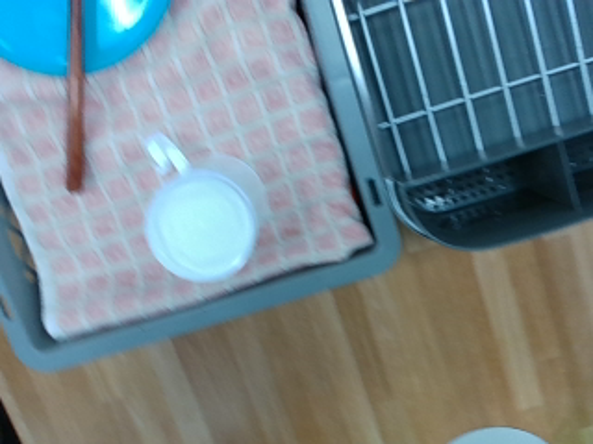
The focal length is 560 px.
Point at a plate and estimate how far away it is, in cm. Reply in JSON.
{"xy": [34, 24], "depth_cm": 39.6}
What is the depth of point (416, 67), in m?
0.441
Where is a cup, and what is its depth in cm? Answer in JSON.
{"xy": [204, 217], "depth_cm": 34.6}
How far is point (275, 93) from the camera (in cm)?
39.9
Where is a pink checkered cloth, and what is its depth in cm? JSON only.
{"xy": [225, 78], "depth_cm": 40.6}
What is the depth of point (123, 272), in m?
0.434
